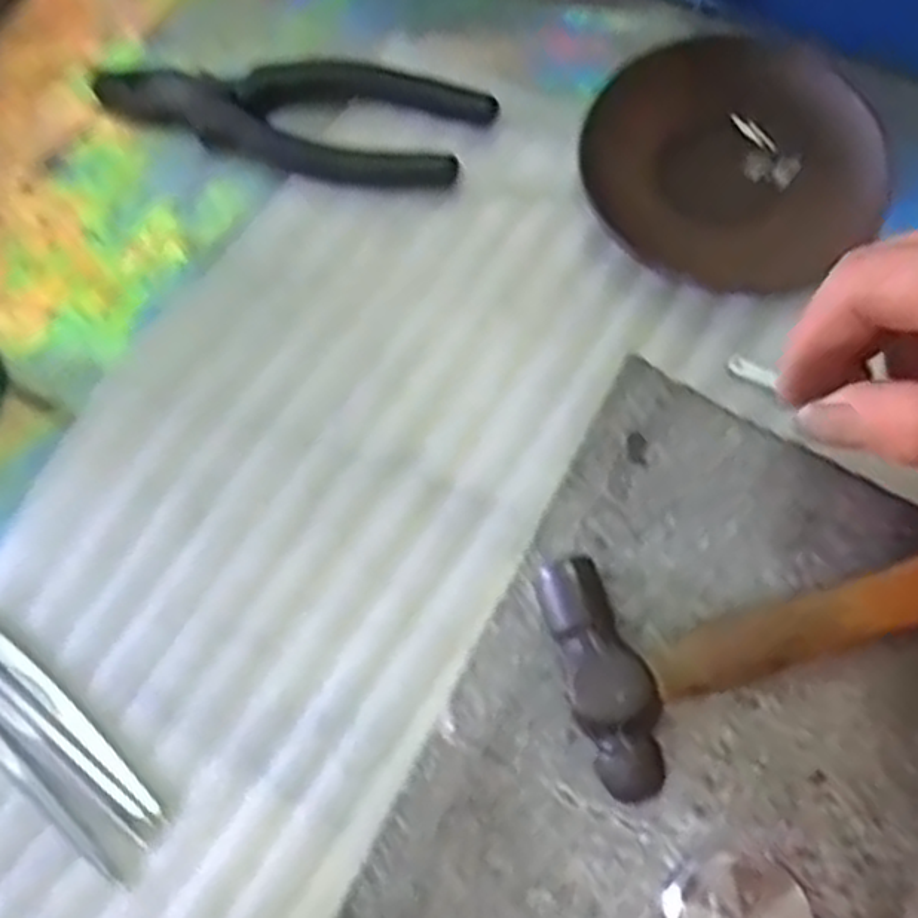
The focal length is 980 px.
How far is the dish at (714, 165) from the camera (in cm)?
38.6
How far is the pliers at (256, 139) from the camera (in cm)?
40.0
